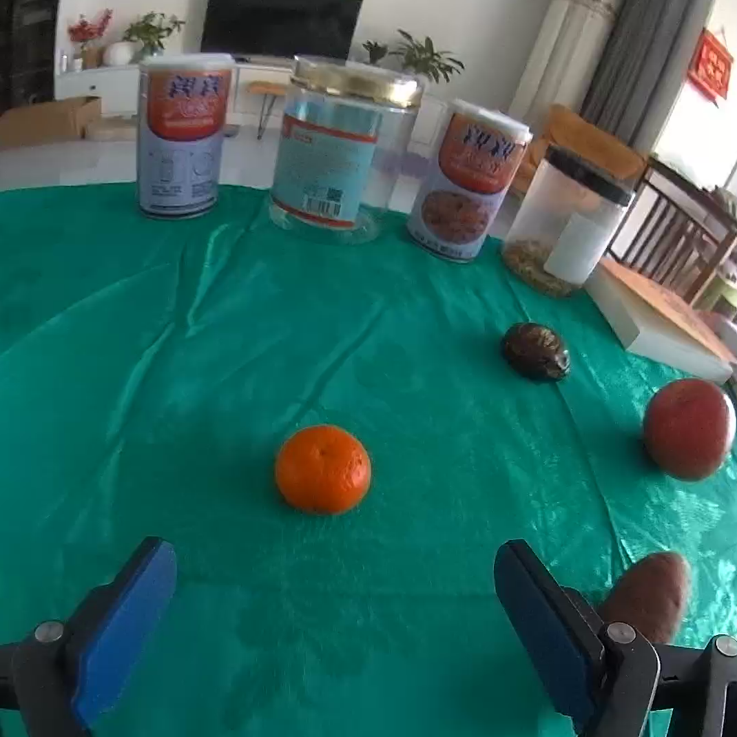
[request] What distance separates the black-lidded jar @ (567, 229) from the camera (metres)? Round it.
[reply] 0.28 metres
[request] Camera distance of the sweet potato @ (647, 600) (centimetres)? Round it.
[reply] 13 centimetres
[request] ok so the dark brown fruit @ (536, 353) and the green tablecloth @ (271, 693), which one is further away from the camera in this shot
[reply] the dark brown fruit
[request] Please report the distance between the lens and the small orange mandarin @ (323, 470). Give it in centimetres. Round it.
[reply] 15 centimetres
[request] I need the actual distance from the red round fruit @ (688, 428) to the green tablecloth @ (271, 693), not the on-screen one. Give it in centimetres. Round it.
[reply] 26 centimetres
